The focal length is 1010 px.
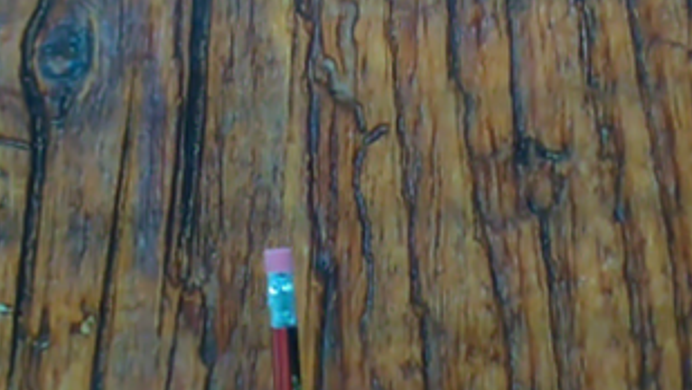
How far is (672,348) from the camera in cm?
34.7

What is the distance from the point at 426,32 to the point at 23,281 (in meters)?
0.17

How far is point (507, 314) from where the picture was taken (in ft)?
1.14

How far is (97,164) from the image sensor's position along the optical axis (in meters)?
0.35

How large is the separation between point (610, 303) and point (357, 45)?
125mm

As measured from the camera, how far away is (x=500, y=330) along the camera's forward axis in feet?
1.14

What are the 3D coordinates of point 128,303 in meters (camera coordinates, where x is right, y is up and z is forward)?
(-0.074, -0.037, 0.345)

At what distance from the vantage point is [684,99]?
0.36m

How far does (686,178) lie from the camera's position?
1.169ft

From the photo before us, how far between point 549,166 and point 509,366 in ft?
0.23

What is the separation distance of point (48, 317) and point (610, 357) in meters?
0.19

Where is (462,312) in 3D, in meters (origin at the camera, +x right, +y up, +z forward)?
(0.040, -0.040, 0.347)

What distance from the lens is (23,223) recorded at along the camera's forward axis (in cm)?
34.8

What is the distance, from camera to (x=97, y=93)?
356 mm

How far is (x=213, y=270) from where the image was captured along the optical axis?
347 mm

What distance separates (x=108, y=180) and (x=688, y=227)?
202mm

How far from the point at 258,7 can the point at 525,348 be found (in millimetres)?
152

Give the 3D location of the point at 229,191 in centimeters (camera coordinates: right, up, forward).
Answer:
(-4.1, 0.1, 35.2)
